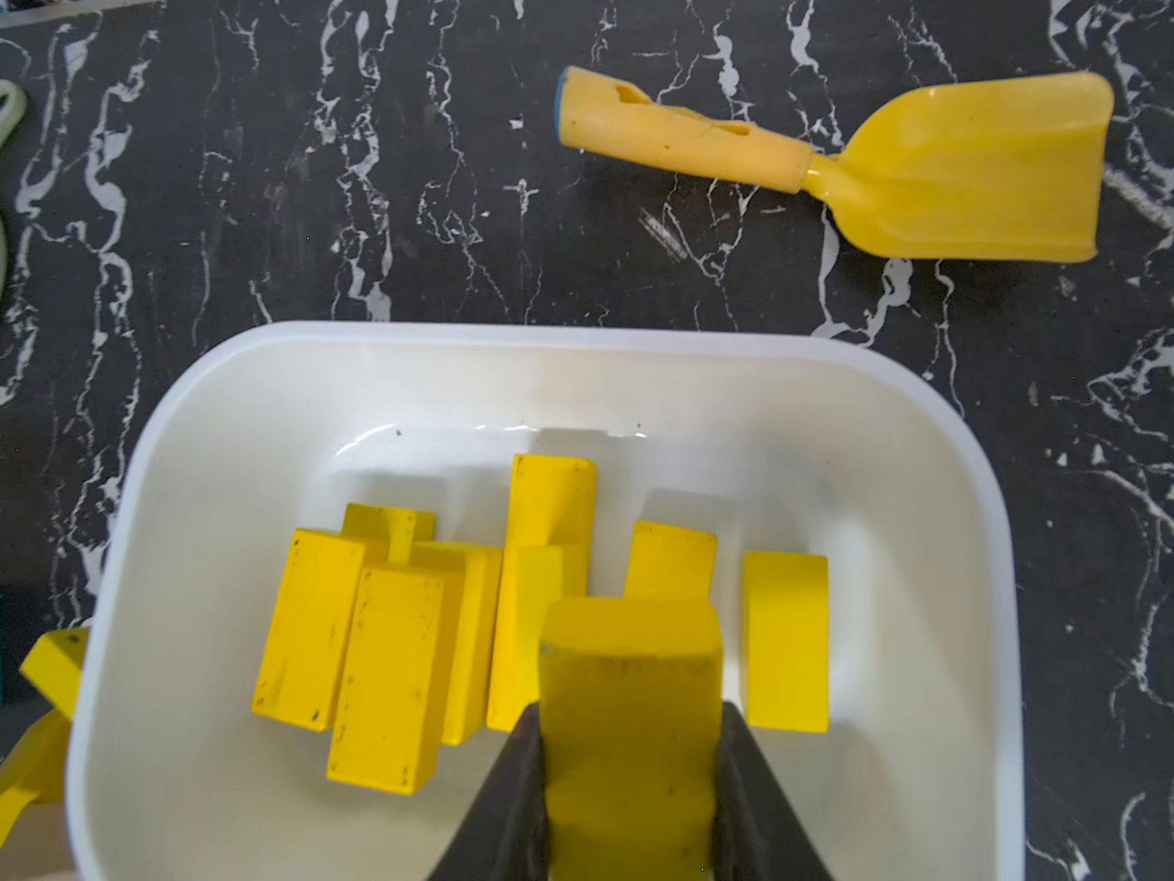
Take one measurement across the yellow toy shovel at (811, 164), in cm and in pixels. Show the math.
Actual size ≈ 16.7 cm
Opposite edges: (636, 163), (1103, 168)
Apparent size = √((1103 − 636)² + (168 − 163)²) = 467 px
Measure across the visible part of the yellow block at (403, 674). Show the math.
Actual size ≈ 3.2 cm
Opposite edges: (344, 664), (448, 682)
Apparent size = √((448 − 344)² + (682 − 664)²) = 106 px
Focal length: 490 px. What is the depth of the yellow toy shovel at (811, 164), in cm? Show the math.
Distance = focal length × actual size / apparent size = 490 × 16.7 / 467 = 17.5 cm
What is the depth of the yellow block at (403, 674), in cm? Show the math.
Distance = focal length × actual size / apparent size = 490 × 3.2 / 106 = 14.8 cm
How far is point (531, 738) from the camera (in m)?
0.082
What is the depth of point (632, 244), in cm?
21.1
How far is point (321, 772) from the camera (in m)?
0.182
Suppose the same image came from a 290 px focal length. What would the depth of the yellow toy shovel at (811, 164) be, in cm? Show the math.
Distance = focal length × actual size / apparent size = 290 × 16.7 / 467 = 10.4 cm
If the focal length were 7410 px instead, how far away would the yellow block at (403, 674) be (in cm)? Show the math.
Distance = focal length × actual size / apparent size = 7410 × 3.2 / 106 = 223.7 cm
